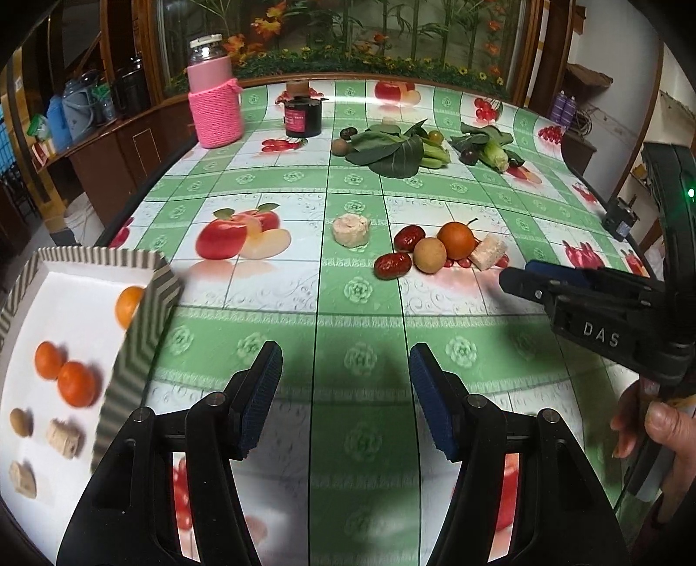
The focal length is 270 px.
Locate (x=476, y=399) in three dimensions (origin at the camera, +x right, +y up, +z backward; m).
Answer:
(0.043, -0.038, -0.075)

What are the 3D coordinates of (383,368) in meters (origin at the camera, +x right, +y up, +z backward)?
(0.023, -0.050, -0.155)

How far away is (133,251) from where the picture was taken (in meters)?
0.148

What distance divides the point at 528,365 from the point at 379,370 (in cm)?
11.2

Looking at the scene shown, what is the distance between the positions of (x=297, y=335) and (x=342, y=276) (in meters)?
0.057

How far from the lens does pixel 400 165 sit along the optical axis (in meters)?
0.292

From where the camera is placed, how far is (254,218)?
0.236 metres

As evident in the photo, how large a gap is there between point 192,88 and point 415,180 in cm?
34.4

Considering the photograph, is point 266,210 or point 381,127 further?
point 381,127

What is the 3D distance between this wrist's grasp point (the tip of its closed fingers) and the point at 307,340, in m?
0.042

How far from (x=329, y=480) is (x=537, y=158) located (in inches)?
24.73

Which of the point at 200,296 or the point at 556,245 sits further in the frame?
the point at 556,245

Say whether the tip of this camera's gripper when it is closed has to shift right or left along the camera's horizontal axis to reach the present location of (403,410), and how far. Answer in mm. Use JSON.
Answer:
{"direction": "right", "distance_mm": 34}

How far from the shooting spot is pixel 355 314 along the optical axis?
0.586ft

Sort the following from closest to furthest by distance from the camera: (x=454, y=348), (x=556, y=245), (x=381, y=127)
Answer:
(x=454, y=348) < (x=556, y=245) < (x=381, y=127)

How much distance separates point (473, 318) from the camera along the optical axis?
0.587 ft

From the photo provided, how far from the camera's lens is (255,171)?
0.955ft

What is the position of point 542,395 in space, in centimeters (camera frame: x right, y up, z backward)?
(13.8, -7.7, -13.9)

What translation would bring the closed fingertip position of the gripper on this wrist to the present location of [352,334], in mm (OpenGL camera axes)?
(5, 3, -39)

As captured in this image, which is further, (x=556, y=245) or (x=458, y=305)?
(x=556, y=245)

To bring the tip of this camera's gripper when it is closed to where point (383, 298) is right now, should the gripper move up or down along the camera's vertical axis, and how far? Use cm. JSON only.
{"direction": "up", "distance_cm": 2.6}

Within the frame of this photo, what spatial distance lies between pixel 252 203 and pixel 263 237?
0.183 feet

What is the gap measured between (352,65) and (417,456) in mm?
1308

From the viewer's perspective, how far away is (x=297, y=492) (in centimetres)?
10.7

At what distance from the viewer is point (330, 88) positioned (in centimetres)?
41.5

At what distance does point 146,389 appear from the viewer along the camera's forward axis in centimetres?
13.2

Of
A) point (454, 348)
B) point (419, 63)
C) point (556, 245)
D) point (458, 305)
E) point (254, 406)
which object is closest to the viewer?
point (254, 406)
